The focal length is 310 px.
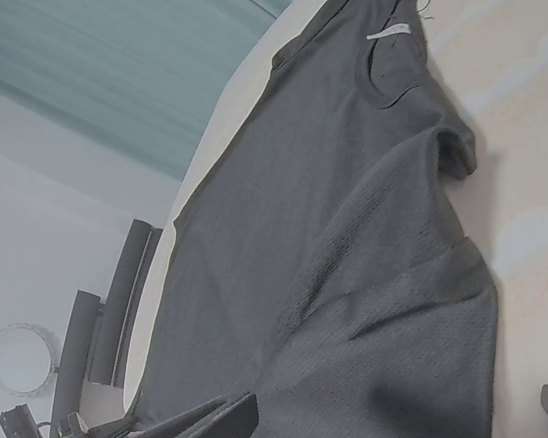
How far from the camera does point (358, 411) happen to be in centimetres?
10.2

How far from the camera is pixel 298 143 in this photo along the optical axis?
0.278 m

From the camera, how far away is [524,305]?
7.2cm

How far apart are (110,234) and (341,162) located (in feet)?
8.796

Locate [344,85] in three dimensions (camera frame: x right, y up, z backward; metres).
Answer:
(0.052, 0.110, -0.243)

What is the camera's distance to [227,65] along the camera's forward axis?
1850 millimetres

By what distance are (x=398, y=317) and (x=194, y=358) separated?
275mm

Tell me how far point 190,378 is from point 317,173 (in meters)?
0.250

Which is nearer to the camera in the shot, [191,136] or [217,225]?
[217,225]

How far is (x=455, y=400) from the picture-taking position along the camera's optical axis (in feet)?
0.254

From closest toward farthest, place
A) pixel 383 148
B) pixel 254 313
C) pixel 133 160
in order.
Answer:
pixel 383 148 < pixel 254 313 < pixel 133 160

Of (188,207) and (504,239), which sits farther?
(188,207)

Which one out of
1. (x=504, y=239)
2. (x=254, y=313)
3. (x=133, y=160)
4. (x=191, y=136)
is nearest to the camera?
(x=504, y=239)

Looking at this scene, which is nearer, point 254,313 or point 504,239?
point 504,239

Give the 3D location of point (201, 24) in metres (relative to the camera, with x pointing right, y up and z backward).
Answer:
(-0.463, 1.059, -1.666)

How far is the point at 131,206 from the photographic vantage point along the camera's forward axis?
2.650m

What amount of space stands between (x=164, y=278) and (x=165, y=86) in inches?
70.20

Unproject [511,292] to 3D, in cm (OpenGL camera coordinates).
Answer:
(7.5, -2.4, -7.8)

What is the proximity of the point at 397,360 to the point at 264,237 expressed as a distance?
6.86 inches

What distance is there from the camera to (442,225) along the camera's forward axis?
0.098 m

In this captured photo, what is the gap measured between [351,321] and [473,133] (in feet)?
0.323

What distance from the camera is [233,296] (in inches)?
10.82

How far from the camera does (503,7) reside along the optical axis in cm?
12.9
